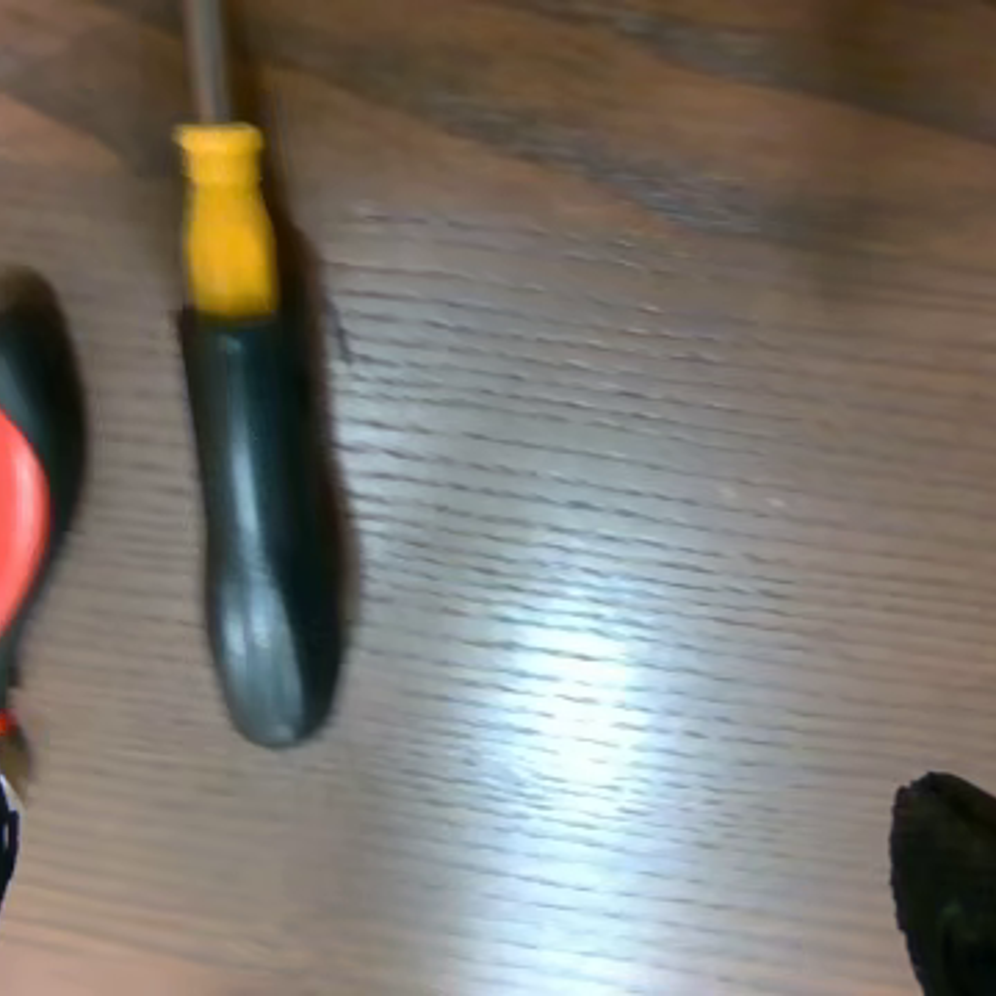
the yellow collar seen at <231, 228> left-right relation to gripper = left
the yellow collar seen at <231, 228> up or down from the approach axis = up
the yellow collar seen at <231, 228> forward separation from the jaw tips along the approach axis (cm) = 5.4
